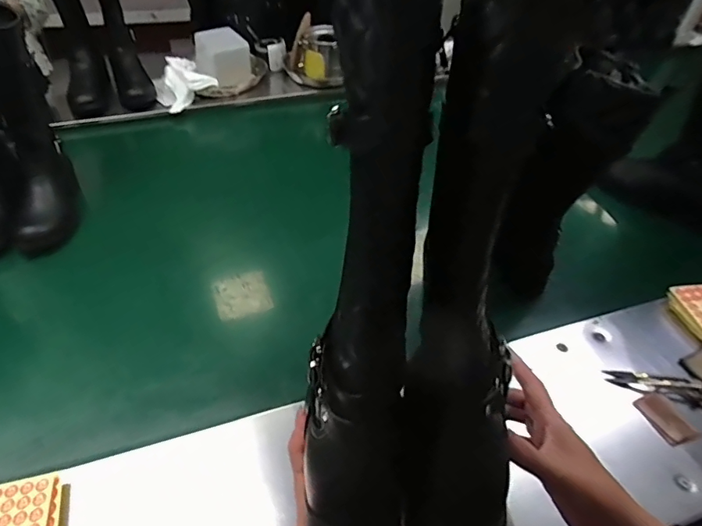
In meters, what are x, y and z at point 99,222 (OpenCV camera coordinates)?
(-0.454, -0.074, 0.801)

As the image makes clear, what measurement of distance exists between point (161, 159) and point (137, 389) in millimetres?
817

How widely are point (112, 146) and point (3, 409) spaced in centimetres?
90.6

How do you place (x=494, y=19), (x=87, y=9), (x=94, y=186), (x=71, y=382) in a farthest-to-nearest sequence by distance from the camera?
1. (x=94, y=186)
2. (x=87, y=9)
3. (x=71, y=382)
4. (x=494, y=19)

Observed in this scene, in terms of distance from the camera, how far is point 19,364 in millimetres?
606

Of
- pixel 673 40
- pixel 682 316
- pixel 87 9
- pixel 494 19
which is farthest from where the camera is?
pixel 673 40

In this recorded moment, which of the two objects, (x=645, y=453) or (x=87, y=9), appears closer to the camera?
(x=645, y=453)

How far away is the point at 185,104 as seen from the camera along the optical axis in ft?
3.631

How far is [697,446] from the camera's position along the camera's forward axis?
565 millimetres

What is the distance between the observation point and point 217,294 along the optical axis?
717 mm

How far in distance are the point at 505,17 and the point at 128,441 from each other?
54.3 cm

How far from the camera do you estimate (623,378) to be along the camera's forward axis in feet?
2.075

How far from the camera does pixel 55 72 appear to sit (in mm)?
1280

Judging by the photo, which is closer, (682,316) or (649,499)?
(649,499)

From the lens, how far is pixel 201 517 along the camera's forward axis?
826 millimetres

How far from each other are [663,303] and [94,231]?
3.027ft

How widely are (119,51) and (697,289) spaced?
1.254 m

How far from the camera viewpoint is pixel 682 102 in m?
0.822

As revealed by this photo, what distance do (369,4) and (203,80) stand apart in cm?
103.5

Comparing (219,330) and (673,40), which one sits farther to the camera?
(673,40)

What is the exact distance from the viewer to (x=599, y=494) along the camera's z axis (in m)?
0.372

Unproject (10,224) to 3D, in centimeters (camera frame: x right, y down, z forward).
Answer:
(-56.5, -6.4, 72.4)

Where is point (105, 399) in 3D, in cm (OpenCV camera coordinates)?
(-31.7, 17.5, 57.9)
